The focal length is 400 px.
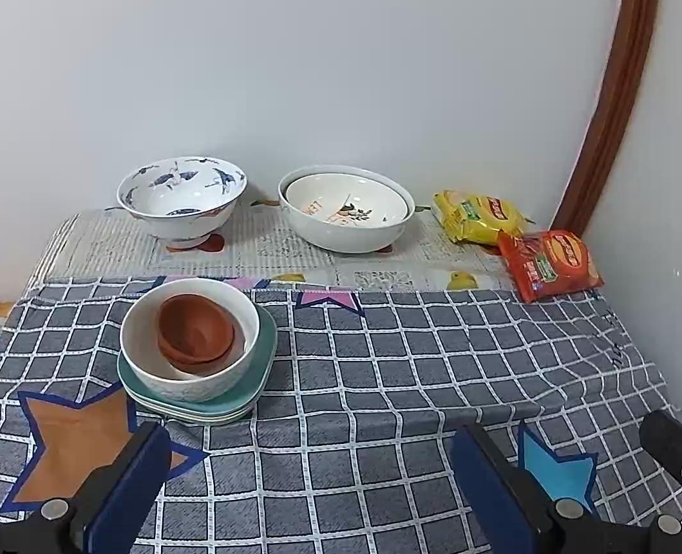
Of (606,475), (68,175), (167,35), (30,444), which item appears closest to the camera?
(30,444)

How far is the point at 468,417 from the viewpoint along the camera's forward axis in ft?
1.162

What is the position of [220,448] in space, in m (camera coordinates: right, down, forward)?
(-0.099, 0.141, 0.294)

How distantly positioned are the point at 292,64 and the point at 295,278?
0.327 metres

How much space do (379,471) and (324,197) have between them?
438mm

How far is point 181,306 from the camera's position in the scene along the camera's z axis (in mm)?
342

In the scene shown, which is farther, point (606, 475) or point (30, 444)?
point (606, 475)

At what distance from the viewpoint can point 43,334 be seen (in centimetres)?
35.6

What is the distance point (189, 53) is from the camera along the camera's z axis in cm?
48.4

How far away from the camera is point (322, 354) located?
1.335 ft

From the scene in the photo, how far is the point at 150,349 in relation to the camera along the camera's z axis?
1.038 feet

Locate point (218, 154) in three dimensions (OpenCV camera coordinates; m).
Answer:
(-0.191, -0.199, 0.592)

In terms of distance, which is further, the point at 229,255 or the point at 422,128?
the point at 422,128

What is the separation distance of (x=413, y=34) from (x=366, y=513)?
25.07 inches

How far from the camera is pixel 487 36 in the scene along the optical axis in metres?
0.548

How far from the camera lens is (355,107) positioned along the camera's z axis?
0.595m

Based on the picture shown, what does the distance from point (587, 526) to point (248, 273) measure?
18.65 inches

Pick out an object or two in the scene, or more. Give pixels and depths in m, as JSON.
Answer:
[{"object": "white bowl", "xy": [142, 350], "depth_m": 0.310}]
